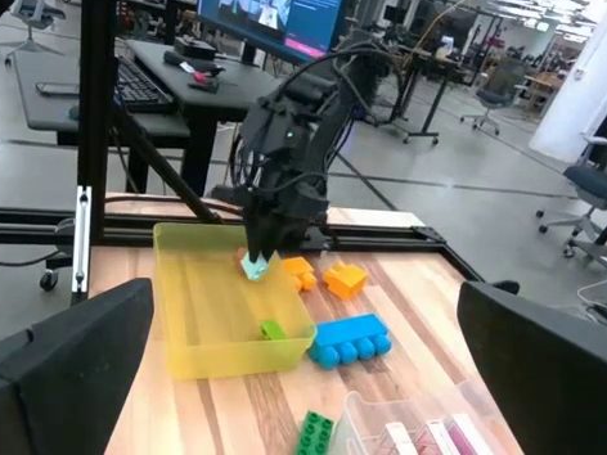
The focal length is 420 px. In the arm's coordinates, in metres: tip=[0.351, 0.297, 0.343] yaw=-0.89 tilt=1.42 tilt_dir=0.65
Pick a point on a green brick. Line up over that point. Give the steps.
Green brick: at (315, 431)
Where the gripper would land: below the picture
Offset right in the picture ~ 0.112 m
Offset up in the picture ~ 0.204 m
Picture right, in the arm's axes = (cos(yaw), sin(yaw)) = (cos(-0.89), sin(-0.89)) = (0.629, -0.777)
Picture up, in the arm's axes = (-sin(yaw), cos(yaw)) = (0.777, 0.629)
Move = offset right * picture right + offset up * picture up = 0.112 * (0.629, -0.777) + 0.204 * (0.777, 0.629) = (0.229, 0.041) m
Goal = tip + move = (0.351, 0.297) + (0.229, 0.041) = (0.580, 0.338) m
Length of the move = sqrt(0.229**2 + 0.041**2) = 0.233 m
Already lined up (within 0.02 m)? 0.233 >= 0.02, so no
